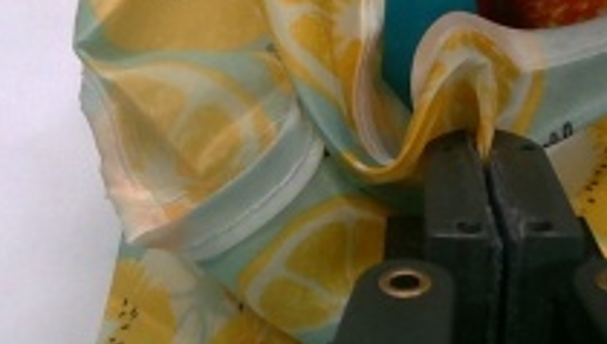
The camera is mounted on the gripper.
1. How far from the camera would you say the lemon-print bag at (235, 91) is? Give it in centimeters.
The lemon-print bag at (235, 91) appears at a camera distance of 10.3 cm.
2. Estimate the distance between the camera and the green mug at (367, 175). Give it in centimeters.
I don't see a green mug.
